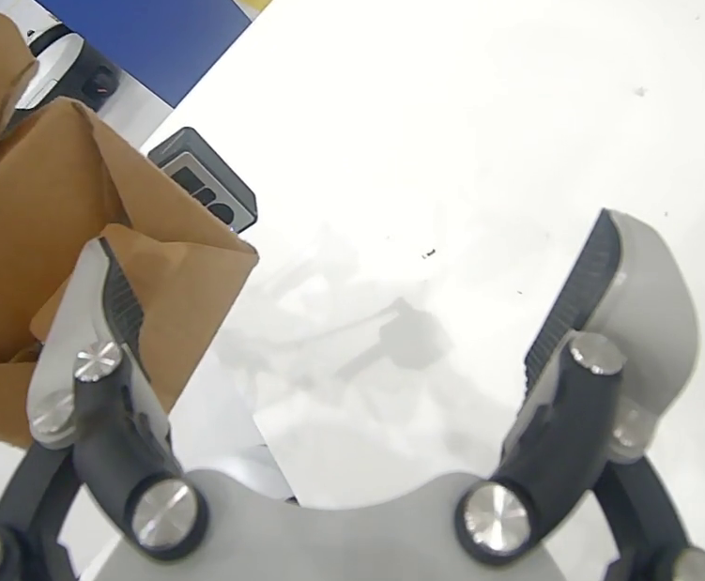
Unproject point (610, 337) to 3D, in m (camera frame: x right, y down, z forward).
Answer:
(0.047, 0.008, 0.086)

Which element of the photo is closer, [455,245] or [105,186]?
[105,186]

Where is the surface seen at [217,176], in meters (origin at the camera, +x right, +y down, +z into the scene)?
(-0.073, -0.064, 0.247)

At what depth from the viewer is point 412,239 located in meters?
0.389

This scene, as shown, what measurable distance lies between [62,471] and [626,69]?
0.437 m

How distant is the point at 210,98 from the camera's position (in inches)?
23.24

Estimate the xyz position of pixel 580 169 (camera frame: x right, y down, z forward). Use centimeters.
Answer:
(17.7, -9.2, 34.4)

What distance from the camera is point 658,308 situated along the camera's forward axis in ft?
0.277

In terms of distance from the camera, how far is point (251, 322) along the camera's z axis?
439 mm

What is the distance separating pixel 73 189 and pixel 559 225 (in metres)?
0.323

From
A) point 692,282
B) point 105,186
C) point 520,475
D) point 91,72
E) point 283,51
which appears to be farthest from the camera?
point 91,72

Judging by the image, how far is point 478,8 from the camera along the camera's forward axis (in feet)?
1.415

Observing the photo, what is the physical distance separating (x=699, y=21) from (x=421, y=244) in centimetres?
27.9

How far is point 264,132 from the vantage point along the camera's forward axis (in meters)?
0.516

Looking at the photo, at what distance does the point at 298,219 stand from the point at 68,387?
1.251 ft

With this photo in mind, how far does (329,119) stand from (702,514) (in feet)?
1.396

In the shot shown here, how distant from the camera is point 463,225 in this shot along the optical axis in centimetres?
37.4

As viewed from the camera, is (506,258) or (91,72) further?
(91,72)

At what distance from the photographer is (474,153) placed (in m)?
0.387

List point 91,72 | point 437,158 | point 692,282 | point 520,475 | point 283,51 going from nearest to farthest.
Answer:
point 520,475
point 692,282
point 437,158
point 283,51
point 91,72

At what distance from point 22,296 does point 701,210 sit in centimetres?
37.5

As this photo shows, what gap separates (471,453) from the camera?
0.325m
